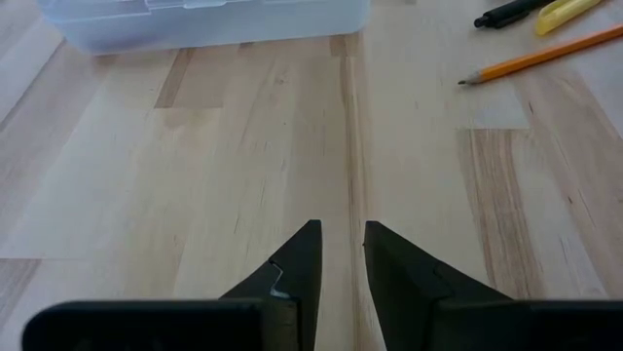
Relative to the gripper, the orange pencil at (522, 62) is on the right.
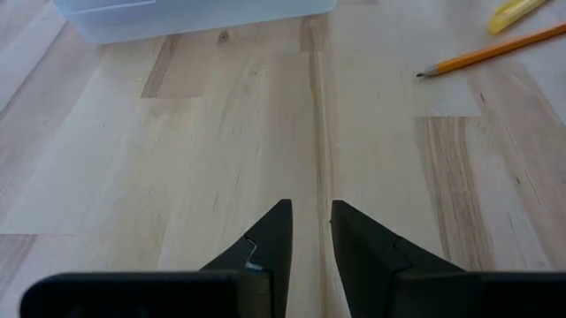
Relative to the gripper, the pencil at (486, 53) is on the right.
